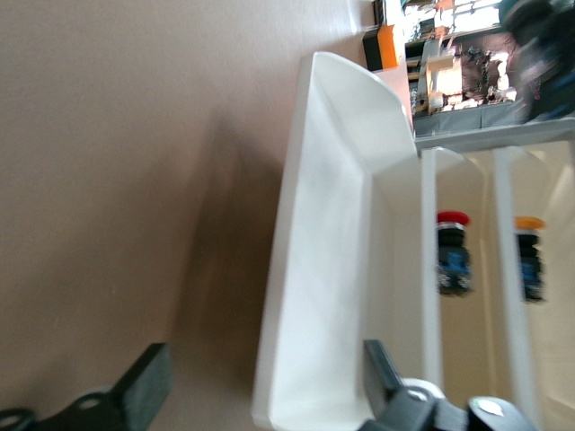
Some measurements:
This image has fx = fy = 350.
In the wrist camera image, pointing straight at the red-capped button at (x=460, y=217) requires the gripper to move up.
Measured against the claw, the red-capped button at (x=460, y=217) lies right.
Counting only the direction the gripper points, the red-capped button at (x=460, y=217) is ahead of the jaw tips by 17.2 centimetres.
